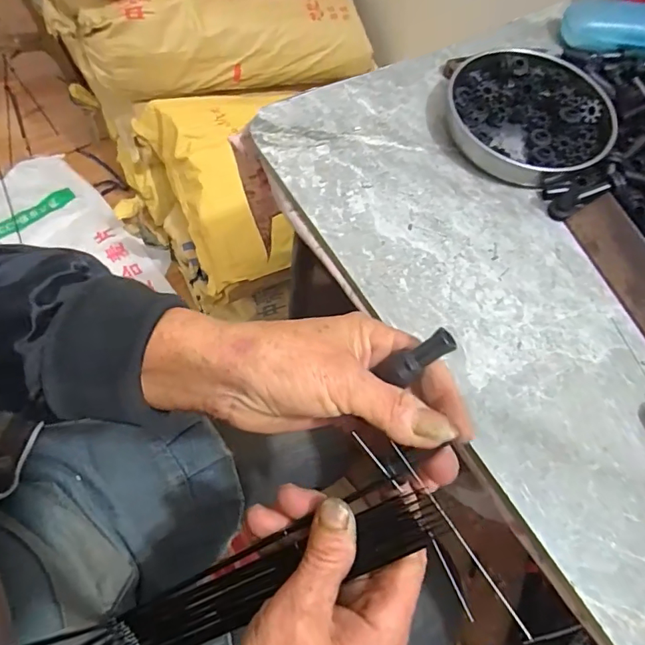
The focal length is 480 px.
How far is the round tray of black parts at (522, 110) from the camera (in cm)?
40.7
